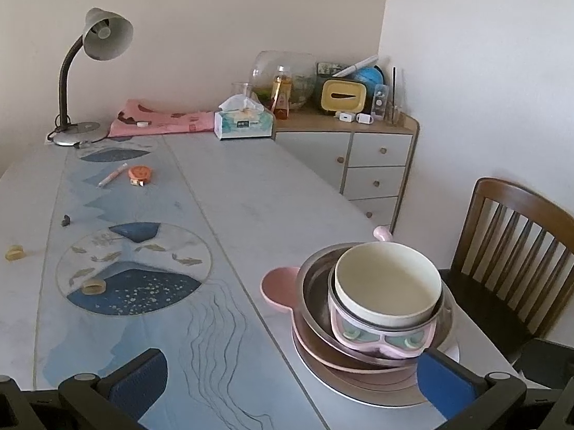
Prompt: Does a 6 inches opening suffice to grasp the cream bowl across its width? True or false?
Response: true

